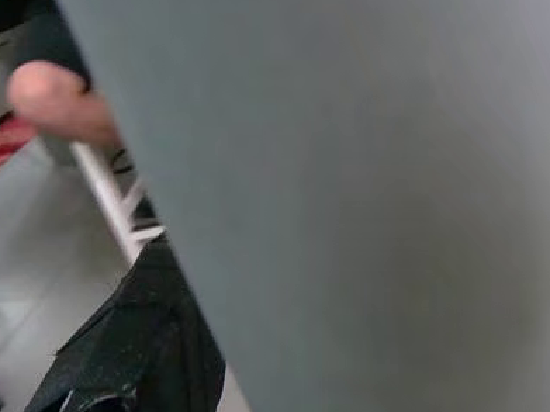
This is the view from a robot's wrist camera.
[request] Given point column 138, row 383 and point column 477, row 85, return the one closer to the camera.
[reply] point column 477, row 85
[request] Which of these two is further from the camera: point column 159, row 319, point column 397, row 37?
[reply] point column 159, row 319
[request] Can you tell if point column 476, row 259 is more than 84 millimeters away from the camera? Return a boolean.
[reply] False
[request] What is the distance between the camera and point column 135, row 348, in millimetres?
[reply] 68
